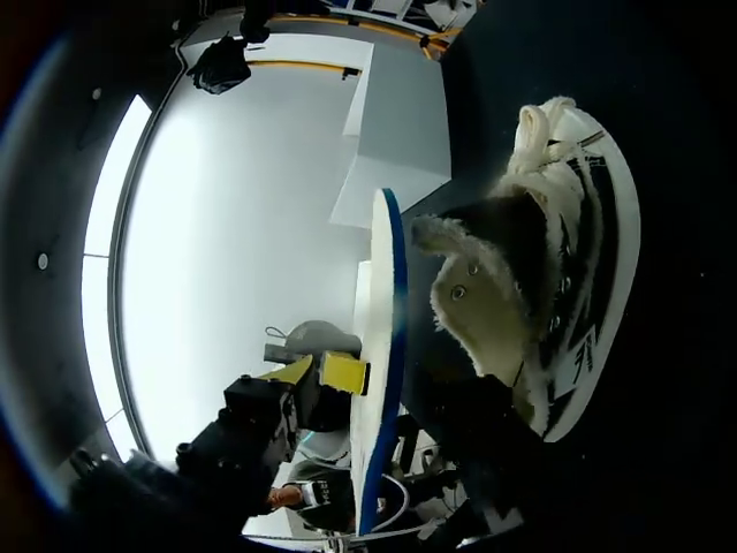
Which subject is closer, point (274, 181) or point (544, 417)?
point (544, 417)

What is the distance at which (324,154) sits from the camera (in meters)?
1.464

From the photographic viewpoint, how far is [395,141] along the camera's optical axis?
0.974 ft

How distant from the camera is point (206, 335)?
1.300m

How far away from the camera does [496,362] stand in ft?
0.469

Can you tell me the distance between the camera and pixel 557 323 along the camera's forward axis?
3.05 inches

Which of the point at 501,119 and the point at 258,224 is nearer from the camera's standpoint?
the point at 501,119

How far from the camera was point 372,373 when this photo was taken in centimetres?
13.0

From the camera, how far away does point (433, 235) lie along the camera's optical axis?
0.100 metres

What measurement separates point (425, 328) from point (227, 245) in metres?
1.419

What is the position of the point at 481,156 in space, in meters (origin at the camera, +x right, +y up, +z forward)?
(0.137, 0.145, 0.249)

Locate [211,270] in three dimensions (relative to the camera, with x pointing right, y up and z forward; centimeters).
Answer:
(-101.5, 2.7, 132.0)

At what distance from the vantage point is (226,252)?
1.345 metres

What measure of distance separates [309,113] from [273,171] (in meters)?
0.507

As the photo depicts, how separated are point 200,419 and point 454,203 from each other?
6.547ft

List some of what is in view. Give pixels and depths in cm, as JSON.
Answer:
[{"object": "shoe", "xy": [542, 288], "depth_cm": 7.4}]

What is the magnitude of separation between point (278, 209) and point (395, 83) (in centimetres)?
128.1

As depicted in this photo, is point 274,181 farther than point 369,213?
Yes
